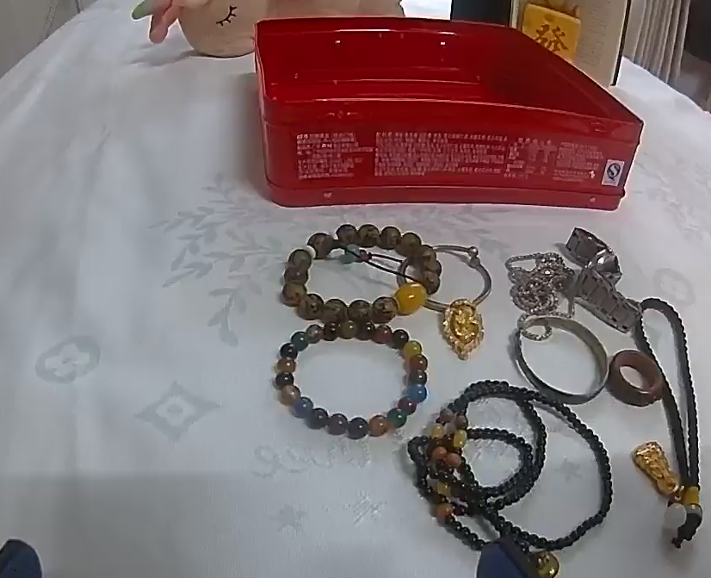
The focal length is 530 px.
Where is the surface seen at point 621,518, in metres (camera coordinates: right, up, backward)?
(0.110, -0.083, -0.177)

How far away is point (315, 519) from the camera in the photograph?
17.2 centimetres

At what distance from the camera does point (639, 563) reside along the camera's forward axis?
16.3 centimetres

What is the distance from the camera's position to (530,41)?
0.441 meters

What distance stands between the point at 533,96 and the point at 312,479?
413mm

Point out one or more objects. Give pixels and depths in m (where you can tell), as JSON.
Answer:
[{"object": "brown bead bracelet", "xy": [344, 279]}, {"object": "gold charm", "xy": [657, 468], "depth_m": 0.193}, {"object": "multicoloured bead bracelet", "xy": [349, 378]}, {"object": "brown ring", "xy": [637, 378]}, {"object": "black bead necklace", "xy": [516, 464]}, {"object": "open red tin", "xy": [448, 120], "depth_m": 0.292}]

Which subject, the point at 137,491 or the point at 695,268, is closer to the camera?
the point at 137,491

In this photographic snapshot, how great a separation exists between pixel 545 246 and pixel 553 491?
0.527ft

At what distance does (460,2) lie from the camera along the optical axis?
529 millimetres

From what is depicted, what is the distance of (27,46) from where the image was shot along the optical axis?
152.6 cm

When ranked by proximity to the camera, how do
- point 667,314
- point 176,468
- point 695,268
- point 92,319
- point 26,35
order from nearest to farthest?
point 176,468
point 92,319
point 667,314
point 695,268
point 26,35

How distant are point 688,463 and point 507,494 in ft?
0.310

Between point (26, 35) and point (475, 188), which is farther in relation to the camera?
point (26, 35)

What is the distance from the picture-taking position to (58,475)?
17.7 cm

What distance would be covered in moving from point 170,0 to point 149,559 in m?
0.542

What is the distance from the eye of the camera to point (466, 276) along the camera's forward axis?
0.277 m

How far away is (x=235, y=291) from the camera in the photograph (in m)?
0.259

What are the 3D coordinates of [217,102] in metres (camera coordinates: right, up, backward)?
(-0.115, 0.171, -0.446)
